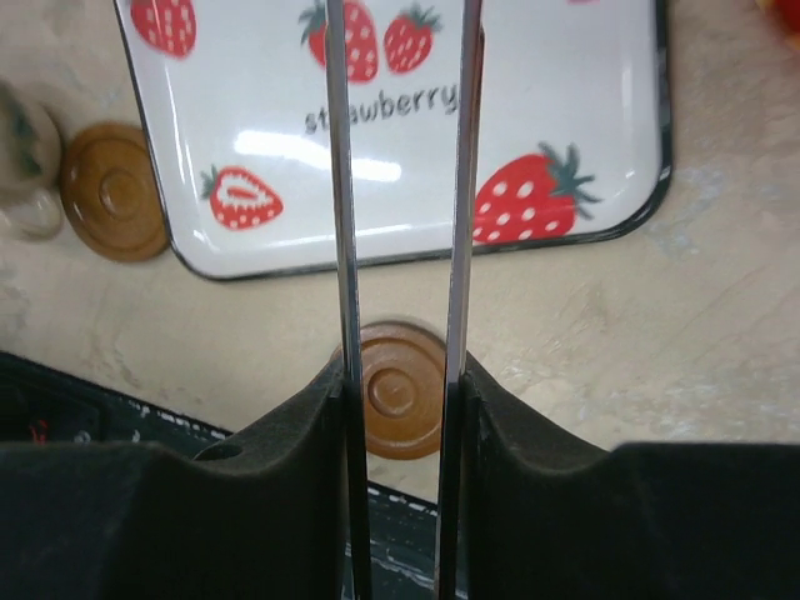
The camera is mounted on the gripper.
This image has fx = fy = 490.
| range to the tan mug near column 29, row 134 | 35 cm |
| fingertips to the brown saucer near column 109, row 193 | 36 cm |
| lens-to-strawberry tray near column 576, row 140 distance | 31 cm |
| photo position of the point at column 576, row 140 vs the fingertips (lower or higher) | higher |
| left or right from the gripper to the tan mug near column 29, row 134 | left |
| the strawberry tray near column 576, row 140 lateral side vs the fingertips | right |
